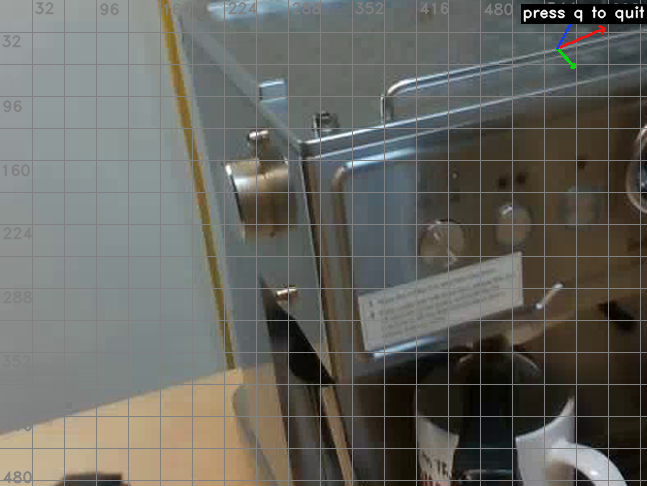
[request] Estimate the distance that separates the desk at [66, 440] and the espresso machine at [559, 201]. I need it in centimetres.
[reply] 48.7
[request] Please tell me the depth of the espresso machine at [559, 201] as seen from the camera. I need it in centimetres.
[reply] 38.4
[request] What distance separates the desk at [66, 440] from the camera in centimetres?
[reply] 74.8
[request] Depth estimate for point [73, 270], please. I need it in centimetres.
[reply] 104.4
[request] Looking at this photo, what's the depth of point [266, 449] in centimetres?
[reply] 60.0
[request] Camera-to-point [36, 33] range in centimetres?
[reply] 94.6
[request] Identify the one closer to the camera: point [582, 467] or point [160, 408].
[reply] point [582, 467]
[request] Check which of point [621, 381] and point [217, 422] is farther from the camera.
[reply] point [217, 422]
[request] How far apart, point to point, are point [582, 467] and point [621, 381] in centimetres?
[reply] 13.9
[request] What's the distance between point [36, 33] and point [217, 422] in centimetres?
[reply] 42.0
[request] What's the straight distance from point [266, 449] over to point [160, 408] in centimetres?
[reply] 19.3
